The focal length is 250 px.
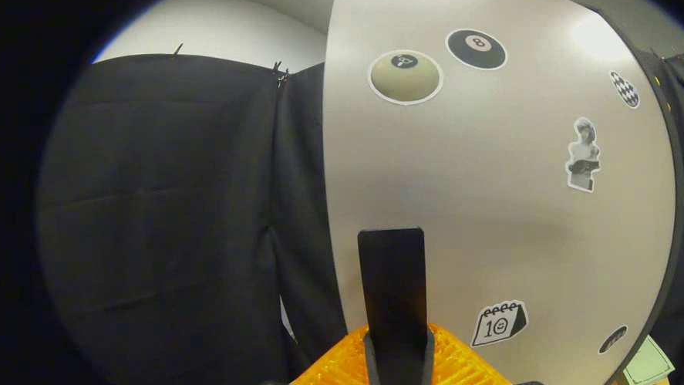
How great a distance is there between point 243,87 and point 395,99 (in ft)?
2.17

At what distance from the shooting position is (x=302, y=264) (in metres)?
0.59

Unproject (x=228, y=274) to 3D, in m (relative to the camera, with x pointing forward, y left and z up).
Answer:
(0.539, 0.294, -0.214)

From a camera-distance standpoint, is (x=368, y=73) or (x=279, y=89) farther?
(x=279, y=89)

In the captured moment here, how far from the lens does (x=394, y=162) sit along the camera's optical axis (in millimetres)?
138

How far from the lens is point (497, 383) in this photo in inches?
1.98

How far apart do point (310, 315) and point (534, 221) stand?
57.9cm

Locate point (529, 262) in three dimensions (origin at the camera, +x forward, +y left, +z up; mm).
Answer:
(115, -115, -47)

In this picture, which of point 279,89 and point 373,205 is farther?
point 279,89

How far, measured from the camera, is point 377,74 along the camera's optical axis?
0.14 metres

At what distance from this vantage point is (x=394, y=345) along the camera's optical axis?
99mm

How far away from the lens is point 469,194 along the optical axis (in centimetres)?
12.7

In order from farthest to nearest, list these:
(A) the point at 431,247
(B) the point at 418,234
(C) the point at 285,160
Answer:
1. (C) the point at 285,160
2. (A) the point at 431,247
3. (B) the point at 418,234

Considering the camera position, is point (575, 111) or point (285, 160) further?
point (285, 160)

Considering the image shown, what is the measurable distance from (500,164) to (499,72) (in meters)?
0.08

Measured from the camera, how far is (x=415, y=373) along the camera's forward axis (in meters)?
0.10

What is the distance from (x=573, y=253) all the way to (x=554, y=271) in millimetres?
22

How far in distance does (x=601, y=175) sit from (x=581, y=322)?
136mm

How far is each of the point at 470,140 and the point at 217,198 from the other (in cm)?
58.6

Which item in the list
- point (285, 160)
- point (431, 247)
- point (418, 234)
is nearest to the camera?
point (418, 234)

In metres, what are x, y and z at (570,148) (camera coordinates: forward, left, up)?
(0.114, -0.152, 0.043)

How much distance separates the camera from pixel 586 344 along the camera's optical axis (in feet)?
0.29

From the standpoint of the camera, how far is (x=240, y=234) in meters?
0.58
